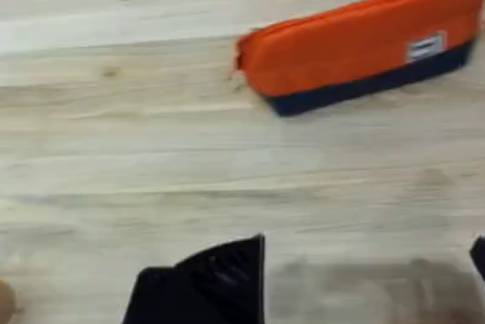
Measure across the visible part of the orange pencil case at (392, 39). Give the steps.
Physical span ≈ 22.9 cm
Endpoints: (247, 79), (480, 16)
Apparent span = √((480 - 247)² + (79 - 16)²) = 241 px
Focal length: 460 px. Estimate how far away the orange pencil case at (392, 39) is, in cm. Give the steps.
Distance from the camera = focal length × physical span / apparent span = 460 × 22.9 / 241 = 43.7 cm
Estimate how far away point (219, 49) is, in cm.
53.8
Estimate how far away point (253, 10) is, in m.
0.543
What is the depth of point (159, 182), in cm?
50.9
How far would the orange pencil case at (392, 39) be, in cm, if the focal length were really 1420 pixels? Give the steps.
Distance from the camera = focal length × physical span / apparent span = 1420 × 22.9 / 241 = 134.9 cm
